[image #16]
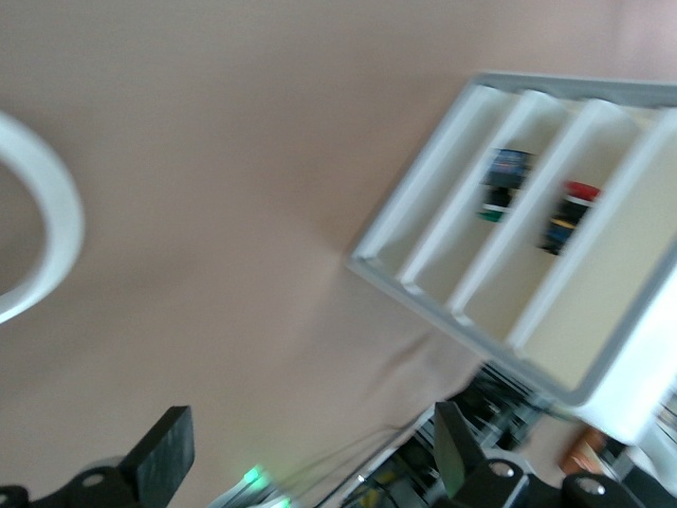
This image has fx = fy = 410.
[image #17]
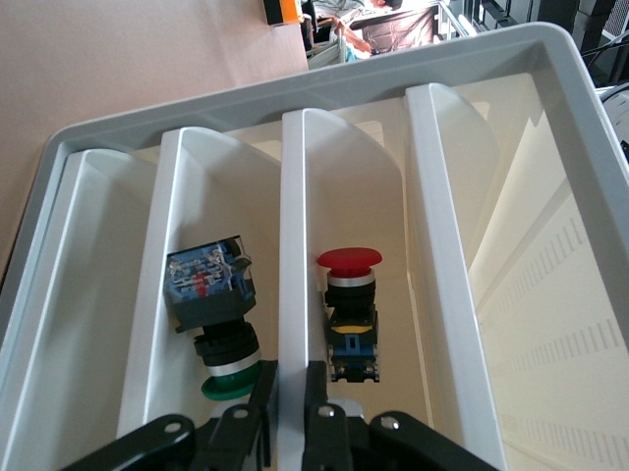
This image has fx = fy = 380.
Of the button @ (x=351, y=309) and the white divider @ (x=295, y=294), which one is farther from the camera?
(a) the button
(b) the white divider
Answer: a
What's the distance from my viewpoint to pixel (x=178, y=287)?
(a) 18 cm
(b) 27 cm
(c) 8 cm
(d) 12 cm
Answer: a
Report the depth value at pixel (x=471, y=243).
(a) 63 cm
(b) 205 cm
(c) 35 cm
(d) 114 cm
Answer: c
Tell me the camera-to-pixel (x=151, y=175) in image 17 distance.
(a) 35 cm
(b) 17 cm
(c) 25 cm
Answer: c
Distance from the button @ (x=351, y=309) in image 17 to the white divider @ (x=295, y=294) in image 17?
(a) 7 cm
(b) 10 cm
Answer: a
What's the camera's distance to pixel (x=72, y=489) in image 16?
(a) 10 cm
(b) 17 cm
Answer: a
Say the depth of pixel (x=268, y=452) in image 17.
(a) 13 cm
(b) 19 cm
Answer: a
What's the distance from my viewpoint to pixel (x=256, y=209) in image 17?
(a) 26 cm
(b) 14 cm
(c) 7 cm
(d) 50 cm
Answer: a
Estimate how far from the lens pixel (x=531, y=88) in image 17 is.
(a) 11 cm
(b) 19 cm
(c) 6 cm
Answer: b
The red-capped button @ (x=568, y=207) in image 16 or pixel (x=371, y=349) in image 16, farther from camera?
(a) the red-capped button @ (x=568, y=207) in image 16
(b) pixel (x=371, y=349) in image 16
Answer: b
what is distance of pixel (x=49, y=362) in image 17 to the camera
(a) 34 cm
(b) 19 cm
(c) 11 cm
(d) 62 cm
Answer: b
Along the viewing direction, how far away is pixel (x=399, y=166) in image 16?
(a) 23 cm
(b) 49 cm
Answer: b
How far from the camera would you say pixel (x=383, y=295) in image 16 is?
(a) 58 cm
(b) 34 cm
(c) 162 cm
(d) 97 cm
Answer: a
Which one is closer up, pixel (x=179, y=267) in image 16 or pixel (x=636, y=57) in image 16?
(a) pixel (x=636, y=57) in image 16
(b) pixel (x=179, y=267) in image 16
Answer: b
